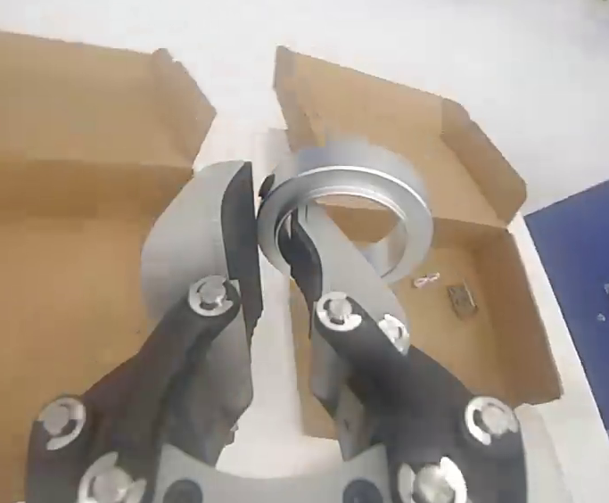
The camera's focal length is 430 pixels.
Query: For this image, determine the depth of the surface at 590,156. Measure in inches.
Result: 100.4 in
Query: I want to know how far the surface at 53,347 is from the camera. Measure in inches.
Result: 13.4 in
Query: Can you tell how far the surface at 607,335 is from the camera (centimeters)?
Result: 119.8 cm
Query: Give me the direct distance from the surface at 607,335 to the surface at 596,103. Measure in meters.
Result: 2.486 m
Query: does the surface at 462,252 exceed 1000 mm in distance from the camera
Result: no
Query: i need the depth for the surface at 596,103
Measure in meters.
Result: 2.946 m
